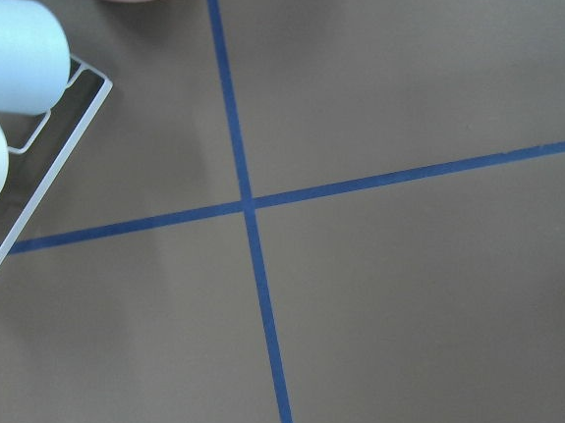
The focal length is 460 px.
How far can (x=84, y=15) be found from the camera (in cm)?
40.6

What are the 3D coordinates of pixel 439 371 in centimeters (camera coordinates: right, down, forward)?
(13.6, 13.8, 39.1)

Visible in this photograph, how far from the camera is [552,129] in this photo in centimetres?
40.9

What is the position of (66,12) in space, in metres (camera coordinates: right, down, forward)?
(-0.190, -0.176, 0.406)

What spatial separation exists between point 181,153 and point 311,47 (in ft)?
0.489

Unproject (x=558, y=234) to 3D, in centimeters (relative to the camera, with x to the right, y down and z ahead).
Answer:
(24.5, 2.0, 40.2)

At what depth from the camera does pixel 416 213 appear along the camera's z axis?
401 millimetres

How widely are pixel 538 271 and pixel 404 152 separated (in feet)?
0.519

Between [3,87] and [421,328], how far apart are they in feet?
1.184

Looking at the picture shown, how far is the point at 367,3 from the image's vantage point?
41.2cm

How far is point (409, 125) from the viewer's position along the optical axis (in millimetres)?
406

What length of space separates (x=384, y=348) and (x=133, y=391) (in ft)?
0.712

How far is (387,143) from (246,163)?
126mm

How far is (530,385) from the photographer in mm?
392

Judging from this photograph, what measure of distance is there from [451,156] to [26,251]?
14.89 inches

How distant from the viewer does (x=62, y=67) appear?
0.303 m

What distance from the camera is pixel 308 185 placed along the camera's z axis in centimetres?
40.1

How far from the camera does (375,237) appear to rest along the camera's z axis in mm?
398
